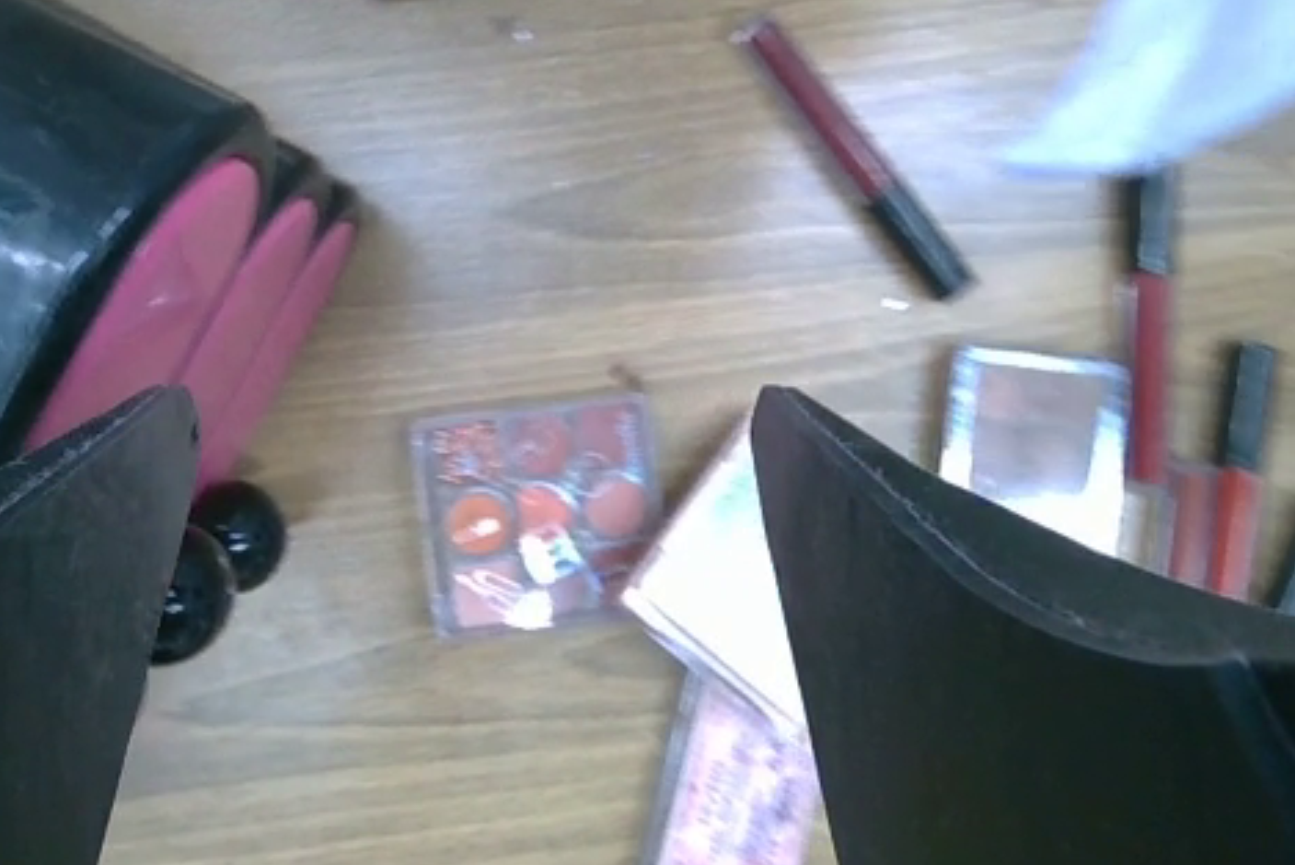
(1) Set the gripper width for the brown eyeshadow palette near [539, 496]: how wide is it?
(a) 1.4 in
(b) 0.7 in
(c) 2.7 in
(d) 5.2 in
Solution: c
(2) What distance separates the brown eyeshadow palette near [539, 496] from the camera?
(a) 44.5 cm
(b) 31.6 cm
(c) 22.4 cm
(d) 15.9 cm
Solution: b
